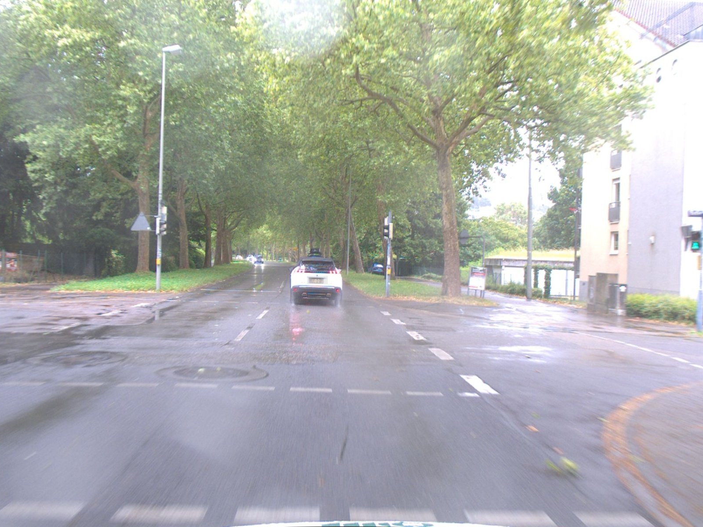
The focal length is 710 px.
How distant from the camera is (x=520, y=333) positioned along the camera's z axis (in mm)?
16660

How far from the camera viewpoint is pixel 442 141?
28.3m

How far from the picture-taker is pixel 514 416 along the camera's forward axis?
7.48 metres

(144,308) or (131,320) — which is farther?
(144,308)

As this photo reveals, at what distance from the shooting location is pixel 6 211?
133 ft

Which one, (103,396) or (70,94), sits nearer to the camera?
(103,396)

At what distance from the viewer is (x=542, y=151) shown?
27.8 metres

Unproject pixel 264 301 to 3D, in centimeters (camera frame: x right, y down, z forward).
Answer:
(-296, 125, 2418)

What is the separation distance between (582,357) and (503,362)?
238cm

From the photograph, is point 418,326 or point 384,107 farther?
point 384,107

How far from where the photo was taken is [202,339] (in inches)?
514

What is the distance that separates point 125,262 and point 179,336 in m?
44.4

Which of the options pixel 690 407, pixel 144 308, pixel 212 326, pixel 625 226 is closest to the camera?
pixel 690 407

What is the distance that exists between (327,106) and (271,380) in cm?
2029

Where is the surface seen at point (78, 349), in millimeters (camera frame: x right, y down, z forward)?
(-4345, 1308, 11231)

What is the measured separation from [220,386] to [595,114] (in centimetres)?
1680

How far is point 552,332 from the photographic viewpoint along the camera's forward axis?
17771 mm

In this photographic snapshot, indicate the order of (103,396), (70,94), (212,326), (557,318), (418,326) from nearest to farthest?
(103,396) → (212,326) → (418,326) → (557,318) → (70,94)

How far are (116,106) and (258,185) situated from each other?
2690 cm

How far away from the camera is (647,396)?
30.8 feet

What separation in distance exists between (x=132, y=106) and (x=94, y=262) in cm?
2130

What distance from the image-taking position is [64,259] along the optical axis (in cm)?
4870

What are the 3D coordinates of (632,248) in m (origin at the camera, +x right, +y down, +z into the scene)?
(13.24, -0.67, 33.65)
